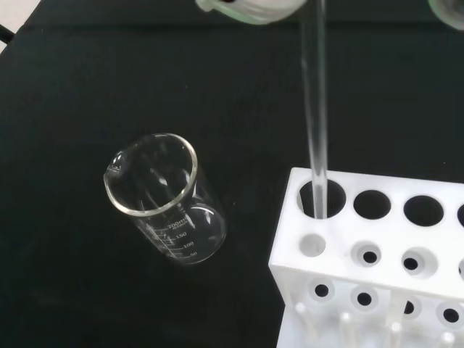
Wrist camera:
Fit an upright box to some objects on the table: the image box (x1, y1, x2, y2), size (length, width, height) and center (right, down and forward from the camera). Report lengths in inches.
- clear glass beaker: [104, 133, 226, 265], [2.7, 2.6, 3.9], [-1.8, 1.0, 14.0] in

